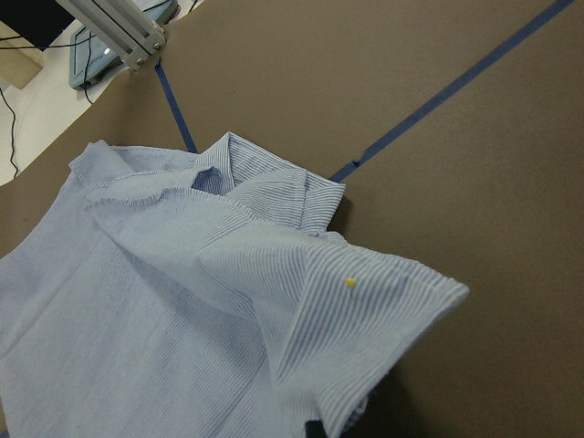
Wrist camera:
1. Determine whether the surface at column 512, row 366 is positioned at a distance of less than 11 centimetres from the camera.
No.
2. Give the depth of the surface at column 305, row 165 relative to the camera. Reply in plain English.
37.0 centimetres, roughly.
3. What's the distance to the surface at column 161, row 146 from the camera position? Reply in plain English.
I'd say 49.4 centimetres.
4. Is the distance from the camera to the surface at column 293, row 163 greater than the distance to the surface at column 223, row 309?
Yes.
